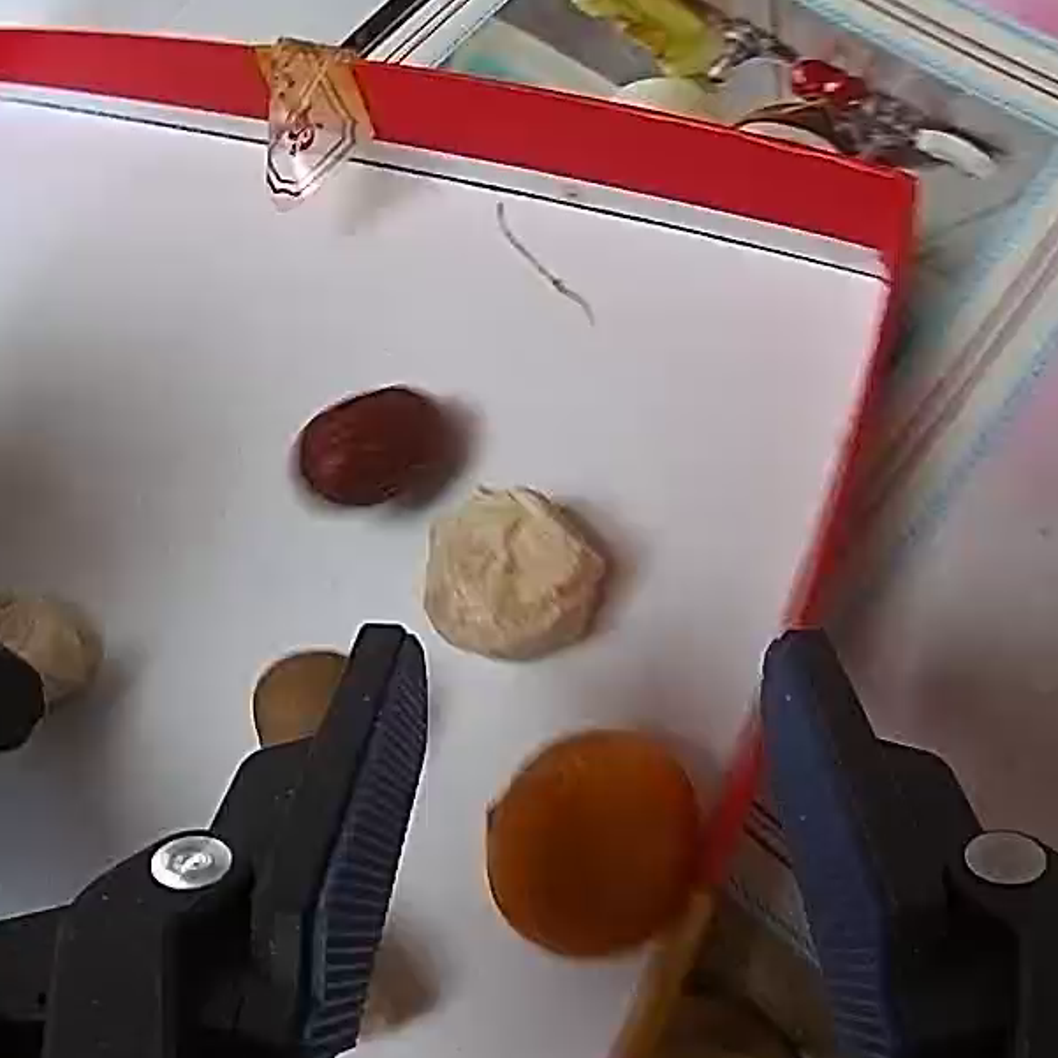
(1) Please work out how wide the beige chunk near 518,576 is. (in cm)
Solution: Maybe 2.8 cm.
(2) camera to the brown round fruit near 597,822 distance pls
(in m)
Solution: Maybe 0.131 m.
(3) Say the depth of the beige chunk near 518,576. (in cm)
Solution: Its depth is about 16.0 cm.
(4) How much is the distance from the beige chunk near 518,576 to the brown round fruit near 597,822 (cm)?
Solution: 4.2 cm or so.
